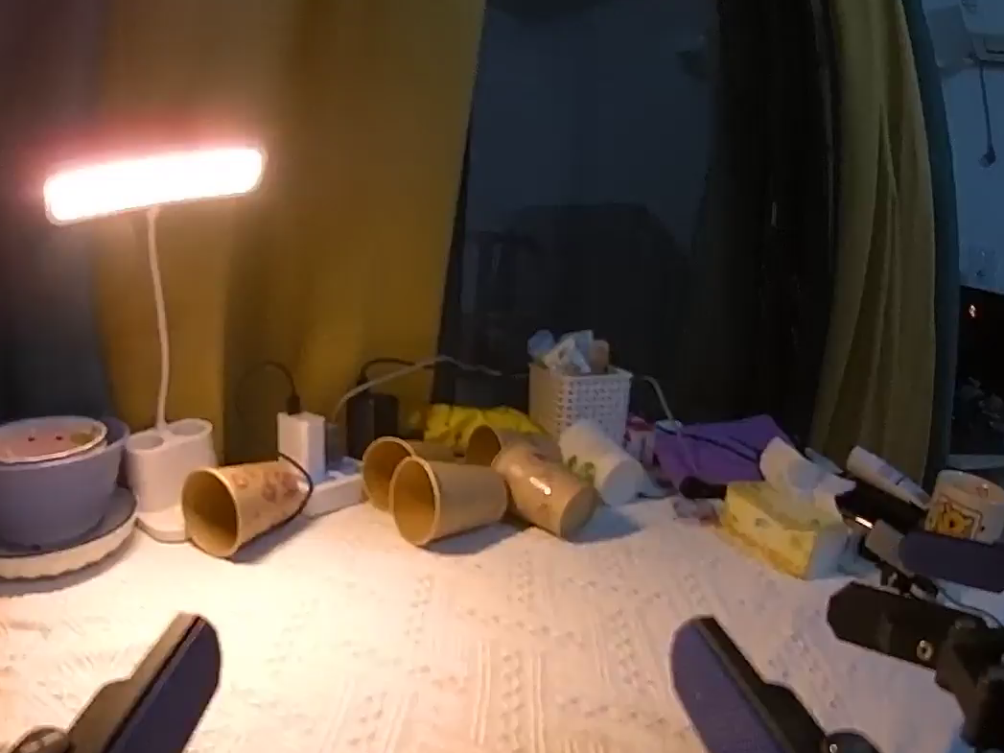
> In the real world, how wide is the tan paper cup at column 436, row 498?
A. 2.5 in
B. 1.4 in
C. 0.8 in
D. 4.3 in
A.
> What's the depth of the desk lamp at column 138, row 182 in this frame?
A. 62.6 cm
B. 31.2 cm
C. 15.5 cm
B.
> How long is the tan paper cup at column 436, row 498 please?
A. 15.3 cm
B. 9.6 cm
B.
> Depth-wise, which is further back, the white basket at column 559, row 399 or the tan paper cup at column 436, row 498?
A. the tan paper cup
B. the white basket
B.
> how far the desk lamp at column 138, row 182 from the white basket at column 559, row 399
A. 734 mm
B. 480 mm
B.
